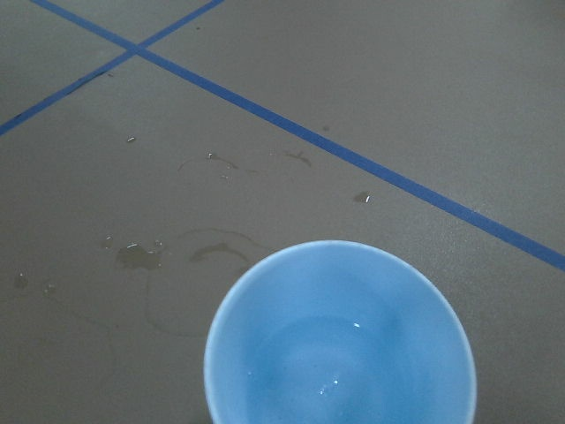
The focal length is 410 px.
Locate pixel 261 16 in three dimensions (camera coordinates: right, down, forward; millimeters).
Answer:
(-20, -184, 386)

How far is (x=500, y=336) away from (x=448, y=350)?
0.334 feet

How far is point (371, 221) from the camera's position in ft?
0.810

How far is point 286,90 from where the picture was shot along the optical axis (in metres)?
0.321

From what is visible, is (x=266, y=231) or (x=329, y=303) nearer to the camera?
(x=329, y=303)

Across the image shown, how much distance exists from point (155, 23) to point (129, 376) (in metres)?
0.320

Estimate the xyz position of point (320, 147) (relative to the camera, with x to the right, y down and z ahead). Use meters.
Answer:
(0.026, -0.044, 0.284)

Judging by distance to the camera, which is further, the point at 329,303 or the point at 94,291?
the point at 94,291

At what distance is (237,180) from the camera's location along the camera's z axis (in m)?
0.267

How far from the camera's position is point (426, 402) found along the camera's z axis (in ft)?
0.435

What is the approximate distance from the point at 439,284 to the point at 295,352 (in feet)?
0.301

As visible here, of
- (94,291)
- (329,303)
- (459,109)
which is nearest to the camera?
(329,303)

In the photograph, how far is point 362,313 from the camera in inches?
6.36

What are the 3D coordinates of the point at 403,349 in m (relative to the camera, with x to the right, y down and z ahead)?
(0.045, 0.051, 0.150)

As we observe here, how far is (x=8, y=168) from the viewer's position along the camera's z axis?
27.7 cm

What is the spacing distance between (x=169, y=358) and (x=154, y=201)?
0.100 metres

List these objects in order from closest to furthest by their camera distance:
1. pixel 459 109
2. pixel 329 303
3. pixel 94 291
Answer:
pixel 329 303, pixel 94 291, pixel 459 109

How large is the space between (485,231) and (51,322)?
0.247 meters

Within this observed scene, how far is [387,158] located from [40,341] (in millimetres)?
230

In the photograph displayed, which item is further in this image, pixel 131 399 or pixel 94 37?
pixel 94 37

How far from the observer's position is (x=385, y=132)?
291 millimetres

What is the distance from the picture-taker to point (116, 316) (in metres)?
0.214

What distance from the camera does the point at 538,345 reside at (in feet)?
0.660
